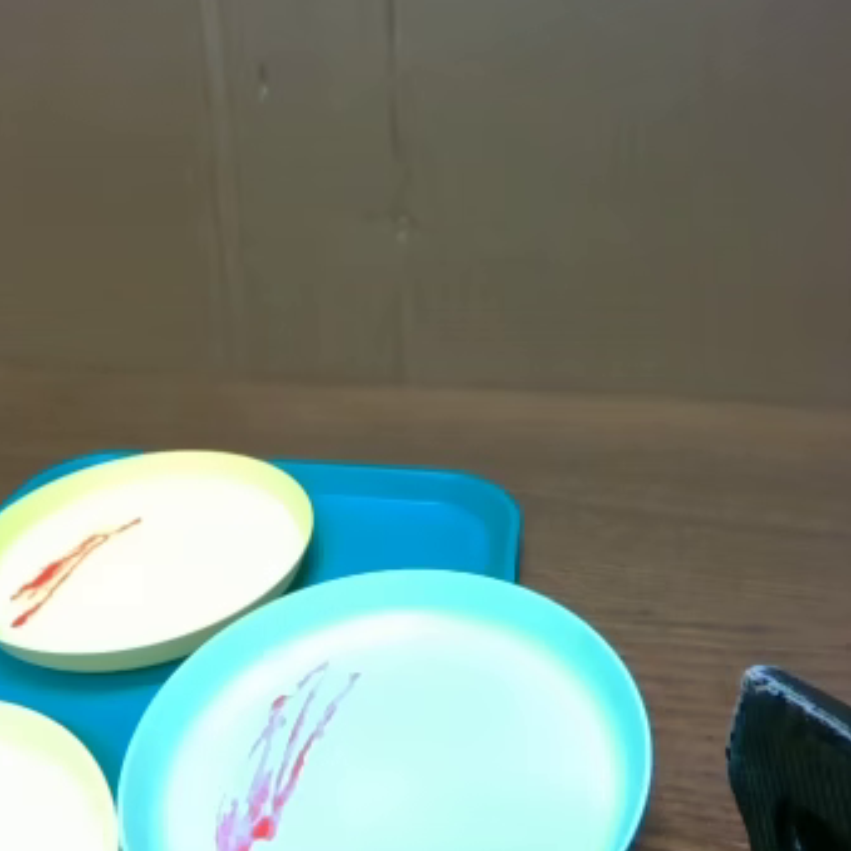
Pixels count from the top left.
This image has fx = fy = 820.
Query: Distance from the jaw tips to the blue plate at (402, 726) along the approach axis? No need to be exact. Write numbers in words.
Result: Seventeen centimetres.
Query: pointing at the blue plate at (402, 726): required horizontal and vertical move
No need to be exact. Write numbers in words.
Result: Right by three centimetres / down by eighteen centimetres.
